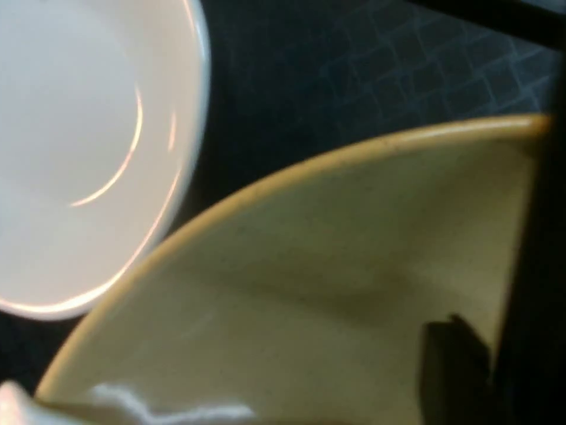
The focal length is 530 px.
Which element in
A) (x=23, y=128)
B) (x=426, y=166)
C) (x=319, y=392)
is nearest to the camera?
(x=426, y=166)

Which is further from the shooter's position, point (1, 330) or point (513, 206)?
point (1, 330)

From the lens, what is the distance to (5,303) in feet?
0.59

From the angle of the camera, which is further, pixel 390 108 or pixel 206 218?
pixel 390 108

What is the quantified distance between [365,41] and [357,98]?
0.02 metres

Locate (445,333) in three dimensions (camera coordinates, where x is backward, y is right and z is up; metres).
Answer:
(-0.102, 0.031, -0.023)

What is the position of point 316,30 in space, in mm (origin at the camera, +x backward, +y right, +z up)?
(-171, 11, 57)

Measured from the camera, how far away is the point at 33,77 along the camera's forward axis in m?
0.19

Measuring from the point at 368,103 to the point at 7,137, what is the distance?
12.7cm

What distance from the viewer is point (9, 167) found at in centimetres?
19.4

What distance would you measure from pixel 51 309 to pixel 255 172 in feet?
0.26

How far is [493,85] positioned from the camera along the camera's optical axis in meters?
0.16

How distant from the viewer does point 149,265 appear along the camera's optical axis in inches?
4.27

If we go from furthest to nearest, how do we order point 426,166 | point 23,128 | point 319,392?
1. point 23,128
2. point 319,392
3. point 426,166

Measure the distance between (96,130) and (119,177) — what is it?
0.71 inches

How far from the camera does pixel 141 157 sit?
17.7 centimetres

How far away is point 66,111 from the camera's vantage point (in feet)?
0.61

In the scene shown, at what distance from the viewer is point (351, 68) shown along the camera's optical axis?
170 millimetres

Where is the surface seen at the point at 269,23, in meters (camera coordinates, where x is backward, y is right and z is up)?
(-0.174, -0.004, 0.061)

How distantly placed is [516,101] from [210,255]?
10.6 cm

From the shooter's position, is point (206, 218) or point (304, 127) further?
point (304, 127)

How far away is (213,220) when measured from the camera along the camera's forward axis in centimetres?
10.3

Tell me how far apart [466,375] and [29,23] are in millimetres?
176
